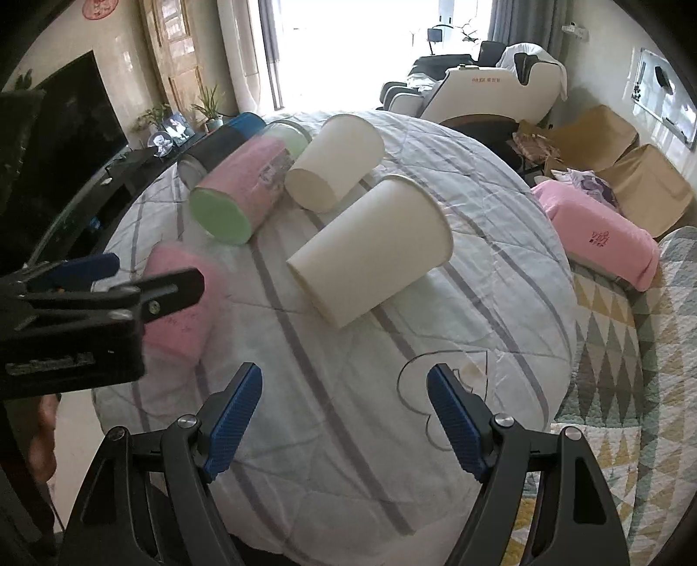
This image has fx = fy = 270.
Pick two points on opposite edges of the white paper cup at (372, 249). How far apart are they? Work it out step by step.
True size ≈ 5.7 cm
Opposite edges: (344, 211), (401, 289)
Size in pixels = √((401 - 344)² + (289 - 211)²) = 97 px
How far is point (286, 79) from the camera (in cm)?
198.5
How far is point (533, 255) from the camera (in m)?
0.20
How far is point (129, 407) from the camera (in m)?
0.14
